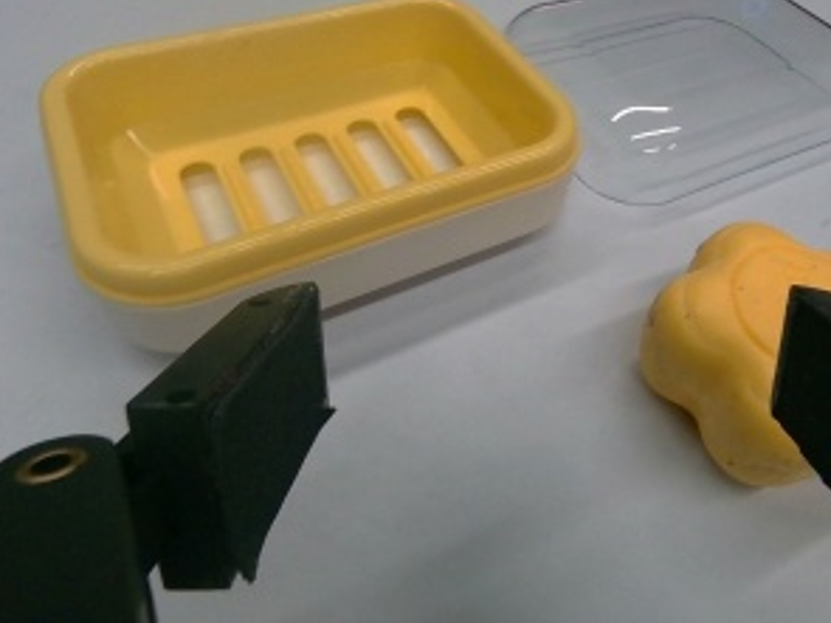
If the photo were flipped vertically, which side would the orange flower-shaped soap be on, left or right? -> Right
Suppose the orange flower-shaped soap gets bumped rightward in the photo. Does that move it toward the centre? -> No
